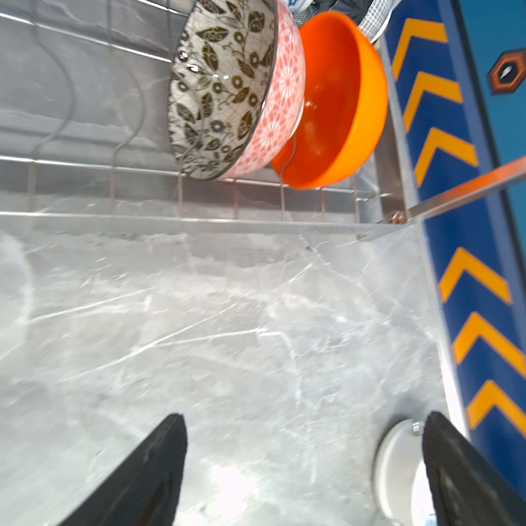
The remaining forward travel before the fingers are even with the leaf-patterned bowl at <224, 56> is 20.2cm.
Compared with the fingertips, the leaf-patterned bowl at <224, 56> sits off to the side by 6.2cm to the left.
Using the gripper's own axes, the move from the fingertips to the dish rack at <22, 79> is 19.4cm to the left, 9.3cm up and 17.2cm forward.
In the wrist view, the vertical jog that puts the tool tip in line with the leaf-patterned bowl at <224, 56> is 10.7cm up.
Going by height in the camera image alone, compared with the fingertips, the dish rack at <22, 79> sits higher.
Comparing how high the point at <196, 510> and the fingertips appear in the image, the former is lower.
